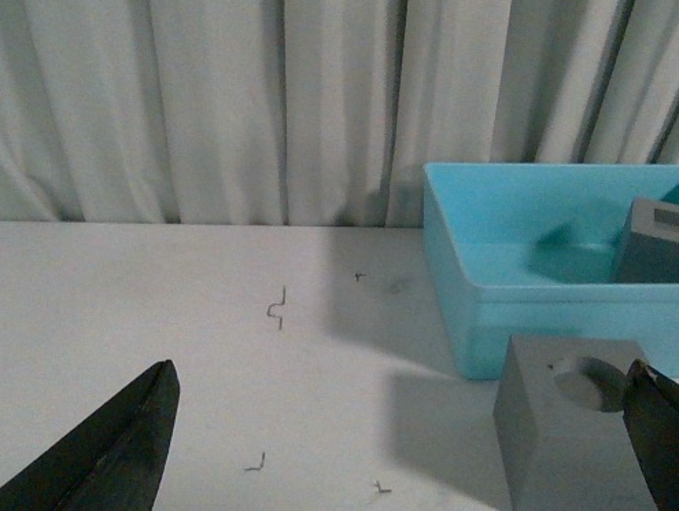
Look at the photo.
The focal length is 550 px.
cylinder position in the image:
Not in this picture.
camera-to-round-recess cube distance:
0.316 m.
